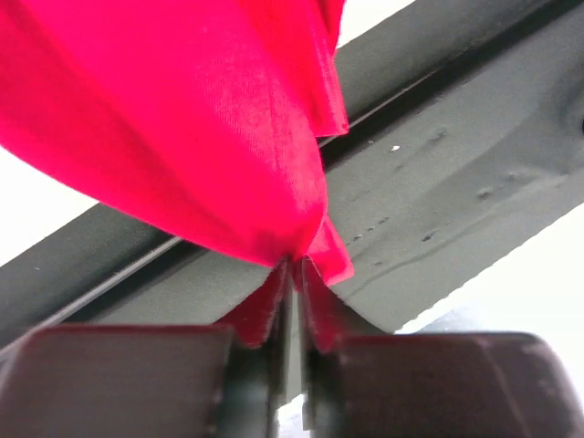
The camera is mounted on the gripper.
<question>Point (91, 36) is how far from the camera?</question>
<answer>The depth is 9.5 cm.</answer>
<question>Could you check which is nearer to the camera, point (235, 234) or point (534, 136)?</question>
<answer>It looks like point (235, 234) is nearer.</answer>
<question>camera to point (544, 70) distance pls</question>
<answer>Maybe 15.4 cm.</answer>
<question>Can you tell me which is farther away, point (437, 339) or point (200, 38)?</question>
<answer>It would be point (200, 38).</answer>
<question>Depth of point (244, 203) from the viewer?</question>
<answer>Its depth is about 12.9 cm.</answer>
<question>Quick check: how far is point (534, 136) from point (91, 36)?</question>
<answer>roughly 18.5 cm</answer>
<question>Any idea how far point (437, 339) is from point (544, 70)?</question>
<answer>The distance is about 17.1 cm.</answer>
